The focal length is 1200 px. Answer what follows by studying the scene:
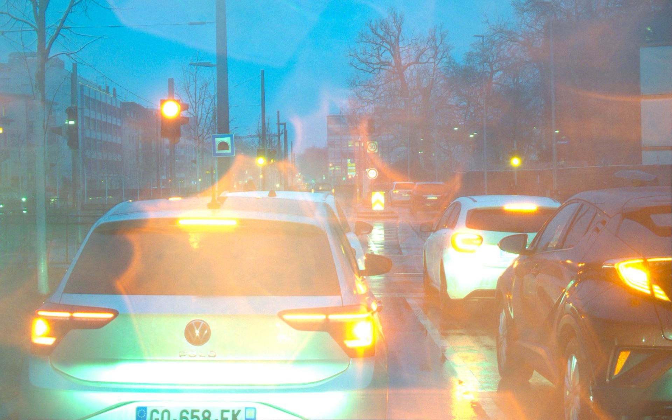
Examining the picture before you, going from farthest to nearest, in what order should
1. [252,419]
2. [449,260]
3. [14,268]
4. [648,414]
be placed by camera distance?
[14,268]
[449,260]
[648,414]
[252,419]

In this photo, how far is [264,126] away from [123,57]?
13.4 ft

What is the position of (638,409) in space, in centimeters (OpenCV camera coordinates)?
(156, 104, 615)

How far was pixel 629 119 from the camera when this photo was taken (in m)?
6.20

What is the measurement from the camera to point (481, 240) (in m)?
13.8

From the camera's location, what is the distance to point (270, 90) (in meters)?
31.7

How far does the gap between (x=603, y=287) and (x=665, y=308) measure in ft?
1.11

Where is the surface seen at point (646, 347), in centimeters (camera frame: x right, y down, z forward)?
(160, 72, 612)

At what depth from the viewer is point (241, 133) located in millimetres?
31795

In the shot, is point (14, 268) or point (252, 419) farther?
point (14, 268)

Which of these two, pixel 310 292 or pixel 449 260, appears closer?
pixel 310 292

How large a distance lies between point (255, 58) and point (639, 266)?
26076 millimetres

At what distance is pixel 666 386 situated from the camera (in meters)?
6.04

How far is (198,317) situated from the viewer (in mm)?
5170

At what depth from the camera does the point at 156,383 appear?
16.9 ft

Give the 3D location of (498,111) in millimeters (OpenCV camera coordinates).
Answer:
(1883, -1065, 13687)

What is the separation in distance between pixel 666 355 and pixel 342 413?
191cm

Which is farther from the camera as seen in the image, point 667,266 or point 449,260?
point 449,260

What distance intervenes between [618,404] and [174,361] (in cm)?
242

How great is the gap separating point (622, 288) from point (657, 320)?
28cm

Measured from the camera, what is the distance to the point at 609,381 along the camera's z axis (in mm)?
6199

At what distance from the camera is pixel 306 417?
16.8 ft

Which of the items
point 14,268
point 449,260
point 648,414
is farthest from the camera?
point 14,268
